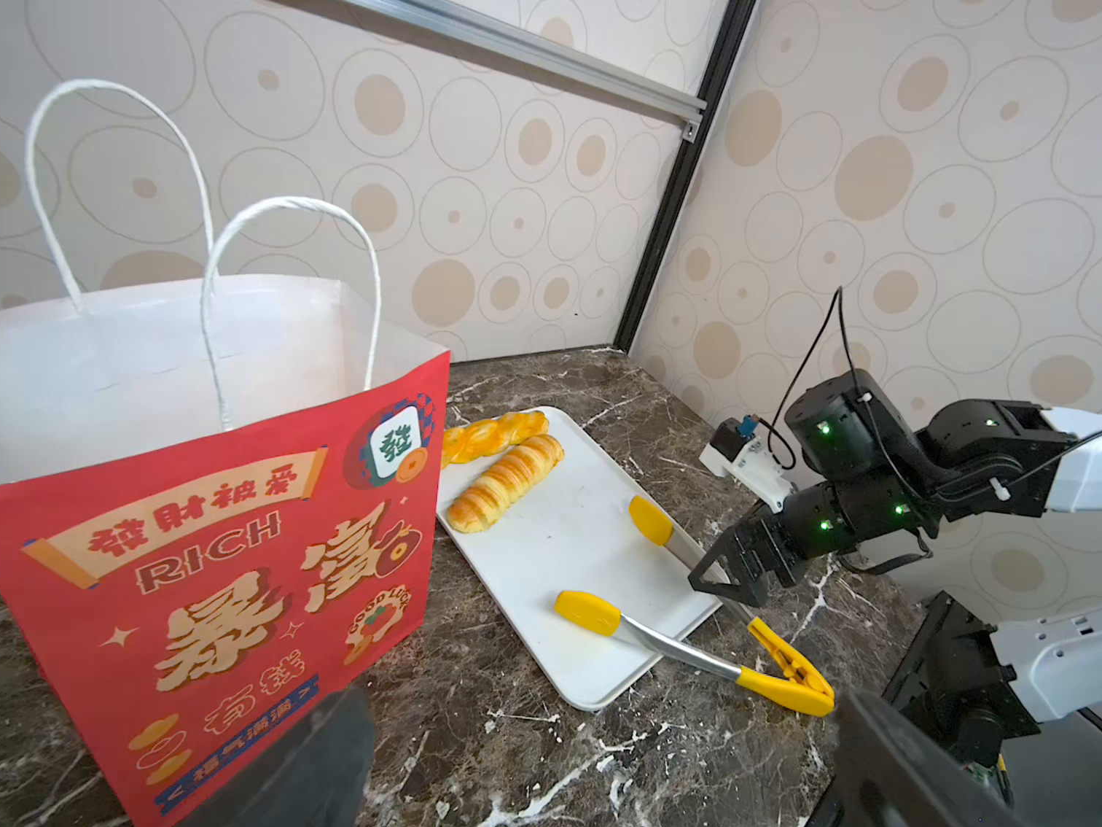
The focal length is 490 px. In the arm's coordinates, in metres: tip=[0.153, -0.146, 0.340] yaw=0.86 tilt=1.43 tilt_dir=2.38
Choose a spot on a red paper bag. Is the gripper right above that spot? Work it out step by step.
Red paper bag: pixel (210, 563)
Where the gripper would land: below the picture
Gap right in the picture ~ -0.154 m
Gap up in the picture ~ 0.110 m
Picture right, in the arm's axes = (cos(yaw), sin(yaw)) = (cos(0.86), sin(0.86)) = (0.652, 0.758)
Picture up, in the arm's axes = (-sin(yaw), cos(yaw)) = (-0.758, 0.652)
Move = gap right * picture right + gap up * picture up = -0.154 * (0.652, 0.758) + 0.110 * (-0.758, 0.652) = (-0.184, -0.045) m
Goal = tip + move = (0.153, -0.146) + (-0.184, -0.045) = (-0.031, -0.191) m
Distance to move = sqrt((-0.184)**2 + (-0.045)**2) = 0.189 m
Lined up (within 0.02 m)? 0.189 >= 0.02, so no
